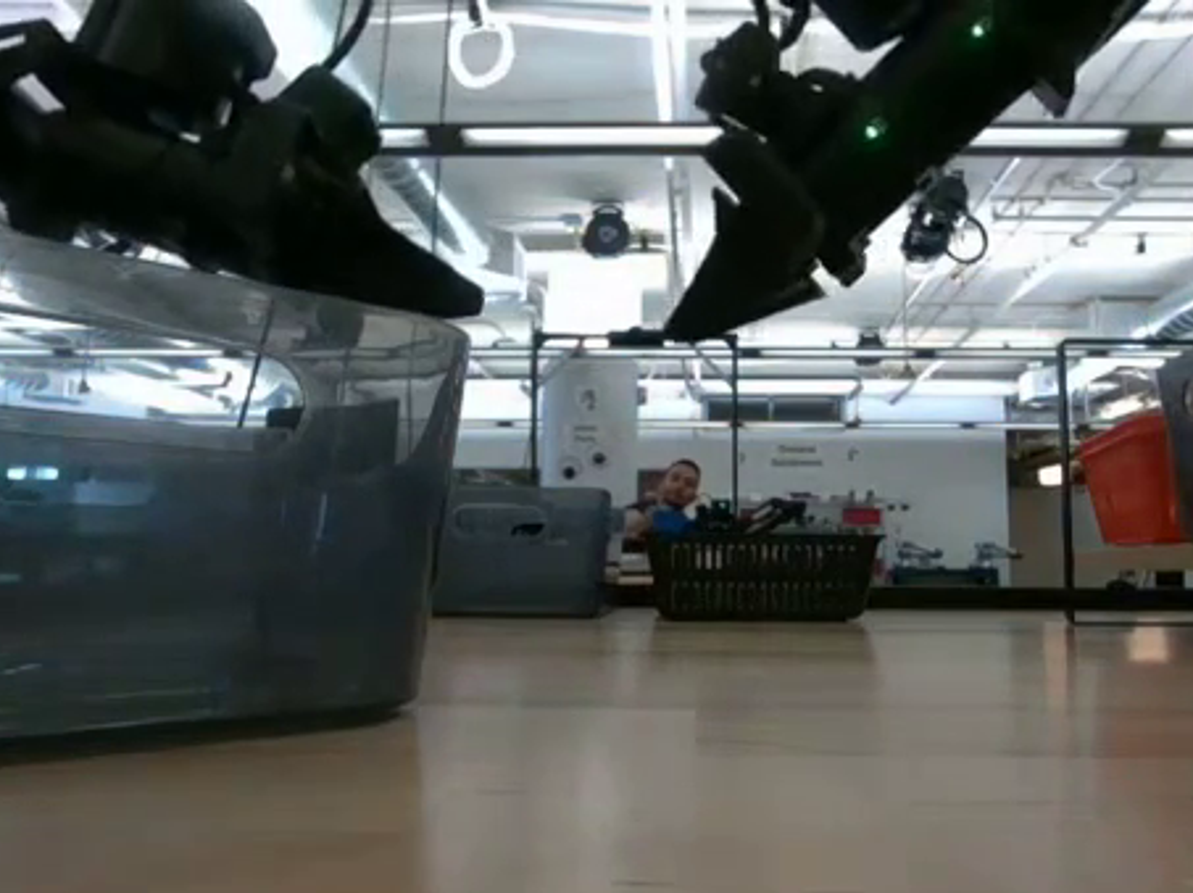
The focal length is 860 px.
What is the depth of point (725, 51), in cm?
38.5
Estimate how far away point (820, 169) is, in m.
0.392
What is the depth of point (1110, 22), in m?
0.395
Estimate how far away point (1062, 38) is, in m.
0.369
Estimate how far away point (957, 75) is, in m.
0.371
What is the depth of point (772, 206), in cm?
33.6
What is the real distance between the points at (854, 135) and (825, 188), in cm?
2.5
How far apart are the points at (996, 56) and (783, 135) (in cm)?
9.5
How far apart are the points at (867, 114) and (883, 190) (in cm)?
3.4
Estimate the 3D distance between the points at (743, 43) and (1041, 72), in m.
0.130
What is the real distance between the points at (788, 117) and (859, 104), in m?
0.032
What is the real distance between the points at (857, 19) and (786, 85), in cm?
4.8
